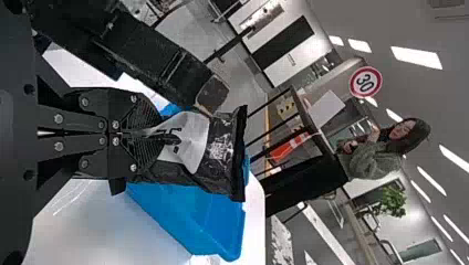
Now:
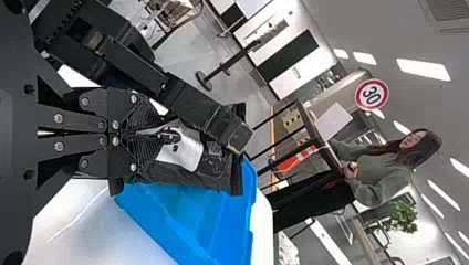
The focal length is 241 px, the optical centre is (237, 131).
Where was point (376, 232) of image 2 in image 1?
[366, 217]
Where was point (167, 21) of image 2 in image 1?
[160, 5]
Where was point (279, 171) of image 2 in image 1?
[272, 158]
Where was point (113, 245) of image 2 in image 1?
[113, 221]
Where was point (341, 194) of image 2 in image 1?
[333, 177]
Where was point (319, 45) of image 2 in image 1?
[314, 32]
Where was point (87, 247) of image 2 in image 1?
[89, 222]
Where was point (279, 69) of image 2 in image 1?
[274, 56]
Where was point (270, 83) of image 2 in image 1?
[265, 70]
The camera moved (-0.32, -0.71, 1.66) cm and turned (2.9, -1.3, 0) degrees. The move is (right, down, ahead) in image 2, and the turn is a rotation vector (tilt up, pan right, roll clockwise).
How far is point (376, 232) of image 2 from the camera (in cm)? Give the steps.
In image 1: (366, 217)
Lens distortion: small
Without the rotation = (366, 217) rotated by (-2.9, 1.3, 0) degrees = (376, 232)
Shift in x = 376 - 376 = 0 px, too small to triangulate
Depth by eye ≈ 657.0 cm
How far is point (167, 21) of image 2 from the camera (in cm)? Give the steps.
In image 1: (160, 5)
Lens distortion: small
Without the rotation = (160, 5) rotated by (-2.9, 1.3, 0) degrees = (168, 21)
Shift in x = 168 - 167 = 1 px, too small to triangulate
Depth by eye ≈ 201.8 cm
